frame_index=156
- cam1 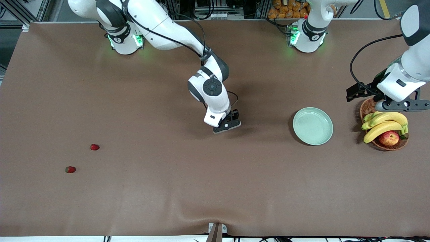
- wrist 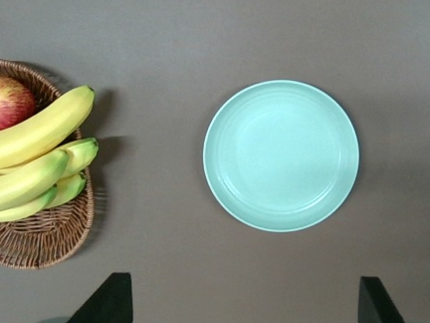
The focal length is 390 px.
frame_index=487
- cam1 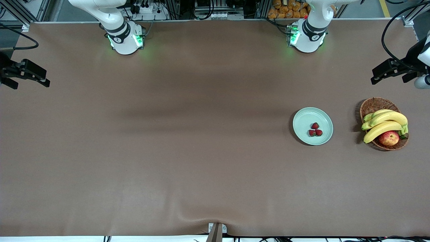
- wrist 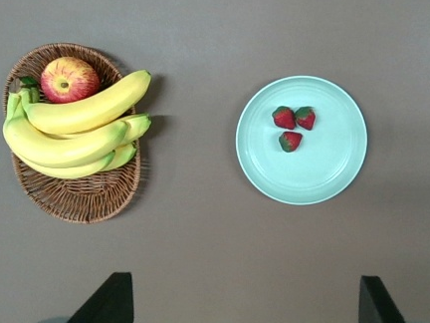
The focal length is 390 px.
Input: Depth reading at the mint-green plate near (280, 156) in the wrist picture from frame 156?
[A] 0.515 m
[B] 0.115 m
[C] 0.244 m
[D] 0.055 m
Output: A
